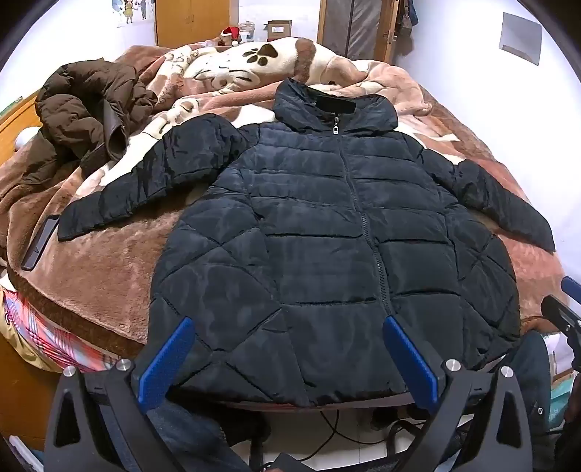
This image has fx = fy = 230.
camera-to-point at (296, 98) distance (inches) ... 19.3
measured depth of the point at (172, 78) (inches) ... 23.5
farther target (the point at (167, 345), the point at (116, 265)) ... point at (116, 265)
the point at (167, 345) to the point at (172, 78) dist (inches) ... 35.6
